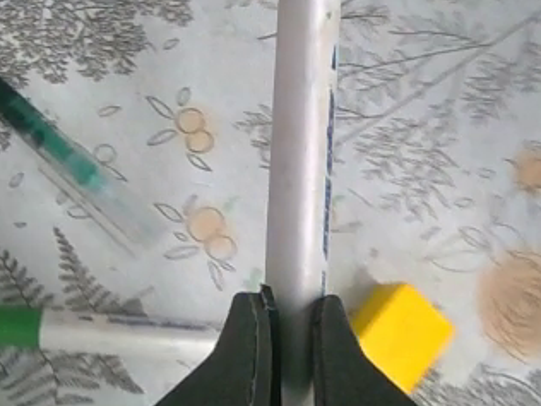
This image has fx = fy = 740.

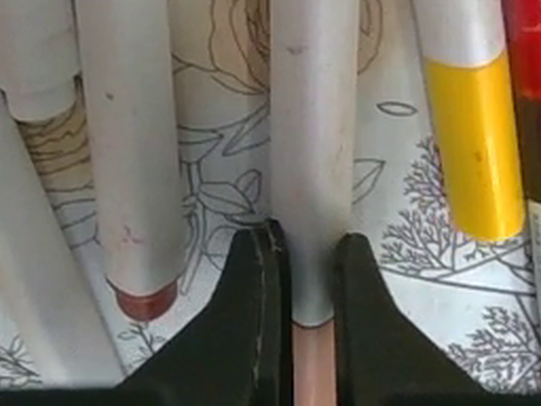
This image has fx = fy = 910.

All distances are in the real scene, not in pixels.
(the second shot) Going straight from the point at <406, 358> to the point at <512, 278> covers 7.3cm.
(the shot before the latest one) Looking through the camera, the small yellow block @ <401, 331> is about 24.3cm away.
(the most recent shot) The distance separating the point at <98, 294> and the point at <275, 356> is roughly 7.2cm.
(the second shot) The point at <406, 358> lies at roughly 9.1cm from the camera.
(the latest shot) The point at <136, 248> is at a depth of 14.2cm.
